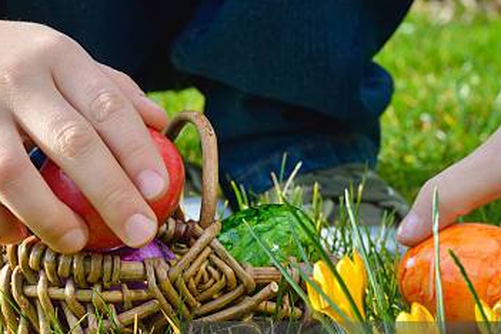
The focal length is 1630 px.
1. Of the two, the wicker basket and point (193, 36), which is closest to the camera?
the wicker basket
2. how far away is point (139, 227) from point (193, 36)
256 millimeters
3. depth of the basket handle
668 millimeters
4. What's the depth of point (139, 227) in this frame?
634 millimeters
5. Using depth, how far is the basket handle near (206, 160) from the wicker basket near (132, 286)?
60 millimeters
